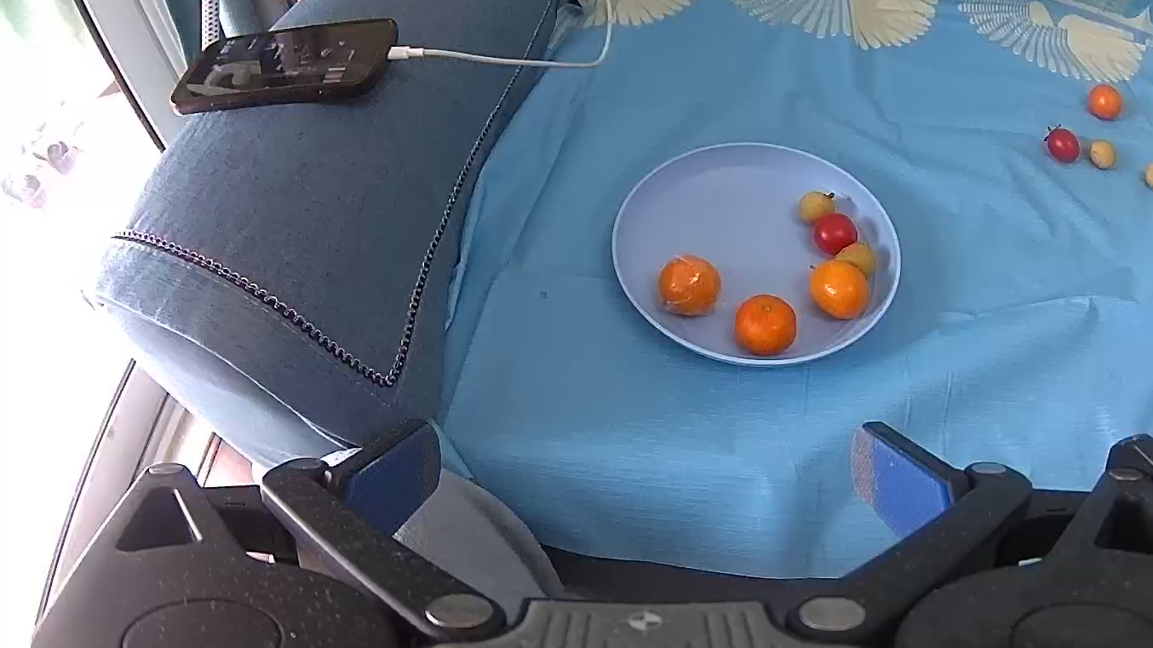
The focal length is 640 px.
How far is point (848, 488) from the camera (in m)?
0.332
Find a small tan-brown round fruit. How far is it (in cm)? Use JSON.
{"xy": [817, 202], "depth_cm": 44.5}
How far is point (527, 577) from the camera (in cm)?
32.4
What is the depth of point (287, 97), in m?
0.335
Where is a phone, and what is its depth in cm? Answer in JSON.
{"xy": [319, 60], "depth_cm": 35.2}
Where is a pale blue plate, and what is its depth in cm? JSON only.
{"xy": [721, 202], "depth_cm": 46.8}
